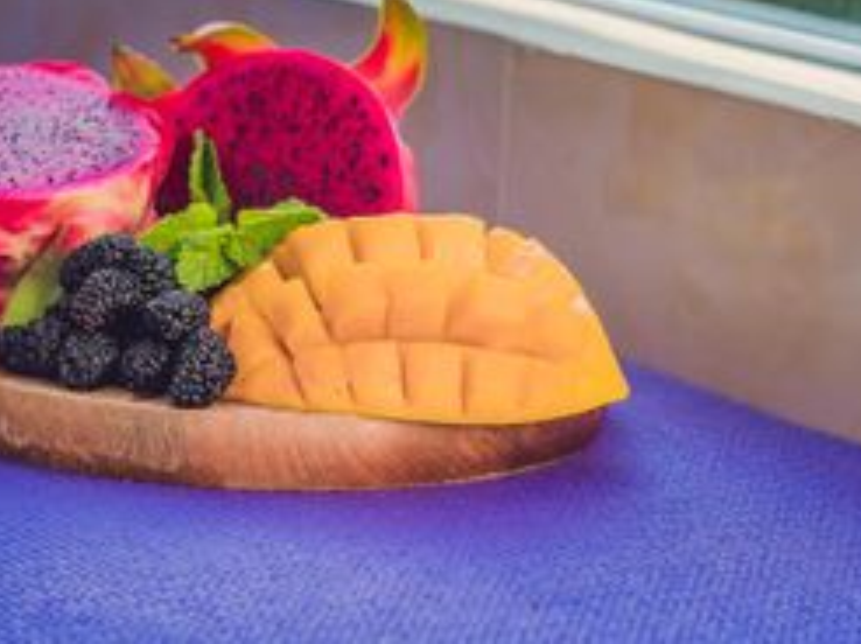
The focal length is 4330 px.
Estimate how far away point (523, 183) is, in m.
1.58
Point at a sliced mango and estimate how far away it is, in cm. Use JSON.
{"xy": [418, 323], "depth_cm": 134.1}
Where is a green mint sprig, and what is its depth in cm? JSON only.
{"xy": [222, 225], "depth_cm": 140.0}
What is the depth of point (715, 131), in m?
1.50
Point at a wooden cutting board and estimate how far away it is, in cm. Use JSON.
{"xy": [187, 439], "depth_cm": 132.2}
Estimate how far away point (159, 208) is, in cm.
144.8
